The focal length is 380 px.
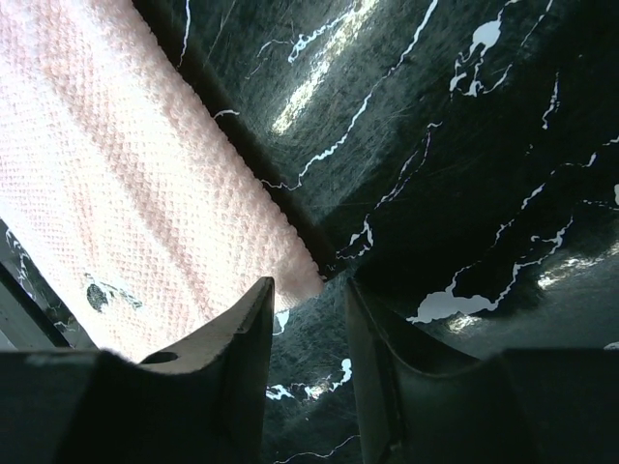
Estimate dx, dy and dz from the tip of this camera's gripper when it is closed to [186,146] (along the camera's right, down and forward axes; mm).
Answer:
(-49, -55, 2)

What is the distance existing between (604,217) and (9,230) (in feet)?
1.343

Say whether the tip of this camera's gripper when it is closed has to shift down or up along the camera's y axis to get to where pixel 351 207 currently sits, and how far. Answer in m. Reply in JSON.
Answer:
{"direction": "up", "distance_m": 0.030}

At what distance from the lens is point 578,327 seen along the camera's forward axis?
113mm

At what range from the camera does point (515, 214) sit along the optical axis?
4.31 inches

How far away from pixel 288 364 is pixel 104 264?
13.0 centimetres

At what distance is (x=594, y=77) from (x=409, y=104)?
44mm

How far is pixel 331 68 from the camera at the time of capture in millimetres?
119

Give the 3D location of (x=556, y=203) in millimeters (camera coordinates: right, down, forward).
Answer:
(67, -9, 103)

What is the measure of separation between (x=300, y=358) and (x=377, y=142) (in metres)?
0.117

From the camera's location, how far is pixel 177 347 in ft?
0.267

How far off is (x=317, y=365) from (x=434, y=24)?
0.150m

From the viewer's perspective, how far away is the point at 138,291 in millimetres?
222

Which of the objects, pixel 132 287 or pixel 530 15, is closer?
pixel 530 15

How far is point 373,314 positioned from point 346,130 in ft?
0.201

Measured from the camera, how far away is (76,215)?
22.3cm

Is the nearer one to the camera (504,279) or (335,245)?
(504,279)

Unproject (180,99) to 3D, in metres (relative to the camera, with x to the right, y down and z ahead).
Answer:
(-0.052, -0.054, 0.147)

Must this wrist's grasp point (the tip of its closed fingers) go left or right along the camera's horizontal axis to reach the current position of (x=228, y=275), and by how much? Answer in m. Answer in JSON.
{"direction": "left", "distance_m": 0.037}

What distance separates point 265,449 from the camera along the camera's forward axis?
251mm

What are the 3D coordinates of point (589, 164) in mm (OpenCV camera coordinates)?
(70, -18, 95)

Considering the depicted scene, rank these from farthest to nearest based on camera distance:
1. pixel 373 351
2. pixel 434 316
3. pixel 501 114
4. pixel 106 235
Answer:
1. pixel 106 235
2. pixel 434 316
3. pixel 501 114
4. pixel 373 351

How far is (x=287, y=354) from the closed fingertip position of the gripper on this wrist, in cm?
6.1

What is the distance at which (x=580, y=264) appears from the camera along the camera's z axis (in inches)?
4.17

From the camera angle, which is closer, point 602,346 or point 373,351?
point 373,351

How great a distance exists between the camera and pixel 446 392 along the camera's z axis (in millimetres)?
45

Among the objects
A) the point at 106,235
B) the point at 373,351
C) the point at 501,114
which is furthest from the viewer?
the point at 106,235
